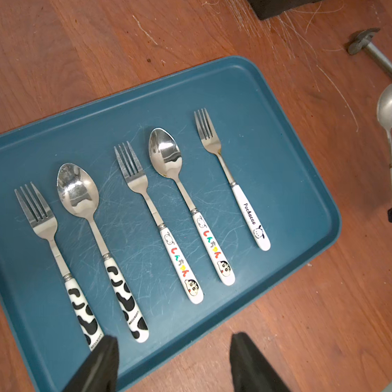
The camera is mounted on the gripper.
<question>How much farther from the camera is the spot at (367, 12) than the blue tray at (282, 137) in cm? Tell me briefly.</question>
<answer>11.5 centimeters behind.</answer>
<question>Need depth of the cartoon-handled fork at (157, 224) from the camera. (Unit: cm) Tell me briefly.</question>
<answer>Close to 25.3 centimeters.</answer>
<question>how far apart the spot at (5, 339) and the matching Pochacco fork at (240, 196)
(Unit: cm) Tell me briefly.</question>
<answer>The distance is about 27.5 centimeters.</answer>
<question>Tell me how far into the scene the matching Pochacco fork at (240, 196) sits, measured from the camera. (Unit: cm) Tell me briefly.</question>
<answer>Depth: 28.5 centimeters.</answer>
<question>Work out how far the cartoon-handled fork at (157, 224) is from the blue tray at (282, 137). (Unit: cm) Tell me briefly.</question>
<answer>They're about 20.3 centimeters apart.</answer>
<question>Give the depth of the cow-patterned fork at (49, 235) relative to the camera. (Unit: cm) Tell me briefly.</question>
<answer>Looks like 22.4 centimeters.</answer>
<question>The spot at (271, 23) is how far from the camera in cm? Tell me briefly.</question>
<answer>38.1 centimeters from the camera.</answer>
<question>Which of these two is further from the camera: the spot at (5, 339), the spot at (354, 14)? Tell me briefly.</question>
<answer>The spot at (354, 14).</answer>
